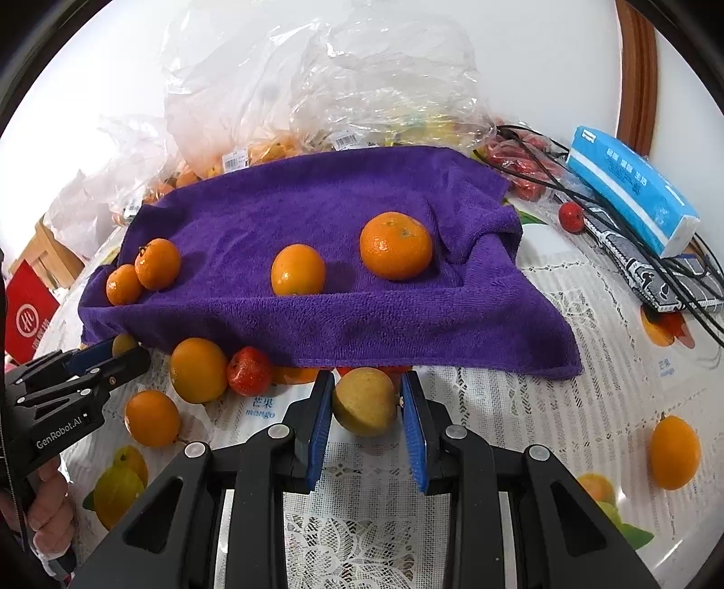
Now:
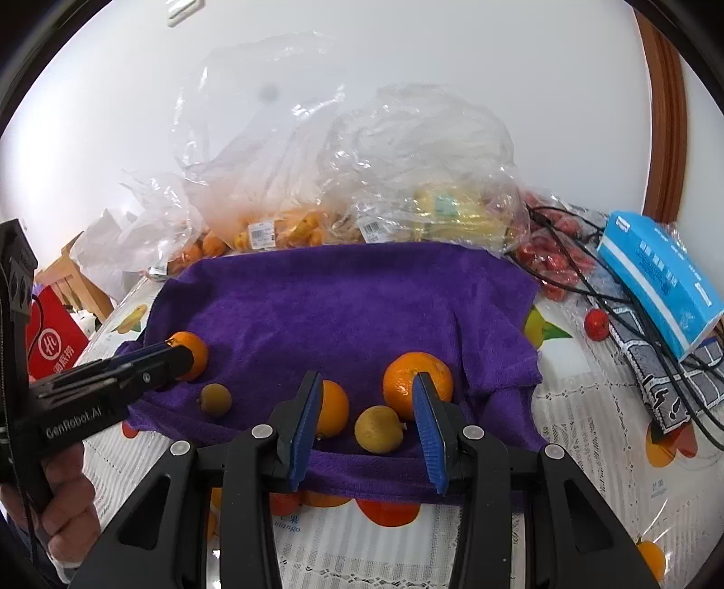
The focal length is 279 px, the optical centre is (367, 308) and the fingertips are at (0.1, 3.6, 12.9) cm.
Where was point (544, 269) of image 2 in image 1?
[513, 171]
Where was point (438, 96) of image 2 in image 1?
[406, 13]
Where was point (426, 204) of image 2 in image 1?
[395, 112]
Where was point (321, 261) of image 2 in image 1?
[294, 171]
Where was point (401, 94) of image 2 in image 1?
[372, 11]
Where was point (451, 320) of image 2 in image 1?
[425, 204]
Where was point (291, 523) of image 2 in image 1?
[265, 409]
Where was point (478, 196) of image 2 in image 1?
[444, 101]
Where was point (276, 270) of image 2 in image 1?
[250, 185]
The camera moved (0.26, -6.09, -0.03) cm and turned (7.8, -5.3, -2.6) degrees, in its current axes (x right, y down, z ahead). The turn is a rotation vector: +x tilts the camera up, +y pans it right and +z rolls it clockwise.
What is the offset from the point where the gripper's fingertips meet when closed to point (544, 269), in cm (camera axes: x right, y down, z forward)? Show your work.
In image 1: (513, 171)
Lens distortion: too large to triangulate
Estimated depth ≈ 22.6 cm
Right of the camera ≈ 16.9 cm
Down from the camera ≈ -3.7 cm
Offset = (right, down, depth) - fingertips = (16.9, -3.7, 22.6) - (0.1, 3.6, 12.9) = (16.8, -7.3, 9.7) cm
Between the fingers? no
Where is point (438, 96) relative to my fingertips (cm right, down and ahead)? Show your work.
In image 1: (406, 13)
Lens distortion: too large to triangulate
Estimated depth ≈ 12.1 cm
Right of the camera ≈ 4.0 cm
Down from the camera ≈ -12.0 cm
Offset = (right, down, depth) - fingertips = (4.0, -12.0, 12.1) - (0.1, 3.6, 12.9) = (3.9, -15.6, -0.8) cm
Between the fingers? no
